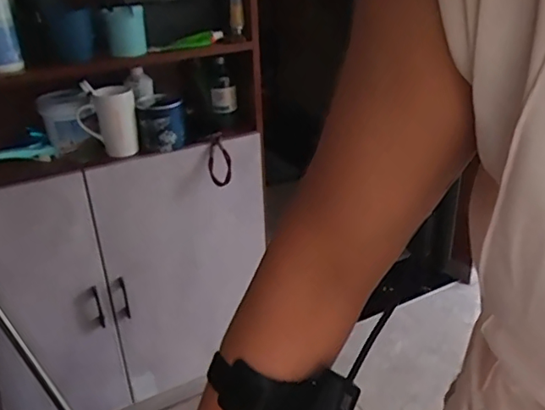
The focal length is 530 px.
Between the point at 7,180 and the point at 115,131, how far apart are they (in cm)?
24.6

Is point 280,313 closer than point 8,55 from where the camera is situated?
Yes

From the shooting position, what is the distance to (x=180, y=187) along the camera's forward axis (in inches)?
50.65

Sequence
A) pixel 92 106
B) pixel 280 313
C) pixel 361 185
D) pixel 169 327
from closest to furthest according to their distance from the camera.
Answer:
pixel 361 185, pixel 280 313, pixel 92 106, pixel 169 327

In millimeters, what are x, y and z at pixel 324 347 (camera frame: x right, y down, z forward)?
(38, 104, 388)

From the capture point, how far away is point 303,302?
0.38 m

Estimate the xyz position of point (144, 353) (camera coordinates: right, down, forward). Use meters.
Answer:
(-0.358, 0.414, 1.489)

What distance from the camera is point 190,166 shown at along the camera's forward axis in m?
1.28

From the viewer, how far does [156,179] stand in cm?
125.5

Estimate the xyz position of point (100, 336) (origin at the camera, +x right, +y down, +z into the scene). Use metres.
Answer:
(-0.435, 0.333, 1.350)

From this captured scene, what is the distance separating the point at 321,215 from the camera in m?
0.37

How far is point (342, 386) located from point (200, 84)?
1.05 metres

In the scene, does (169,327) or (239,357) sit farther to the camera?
(169,327)

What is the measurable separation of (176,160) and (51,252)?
345 millimetres

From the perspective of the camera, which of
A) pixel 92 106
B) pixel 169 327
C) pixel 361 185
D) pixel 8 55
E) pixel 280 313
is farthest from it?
pixel 169 327

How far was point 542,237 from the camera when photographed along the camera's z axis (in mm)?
238

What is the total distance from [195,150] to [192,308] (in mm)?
518

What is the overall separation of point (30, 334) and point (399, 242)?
1.09m

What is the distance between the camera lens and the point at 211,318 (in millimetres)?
1630

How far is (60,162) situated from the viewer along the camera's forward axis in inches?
50.11

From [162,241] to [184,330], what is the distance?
1.204 ft

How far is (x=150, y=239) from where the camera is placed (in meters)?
1.29

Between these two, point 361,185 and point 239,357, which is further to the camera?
point 239,357
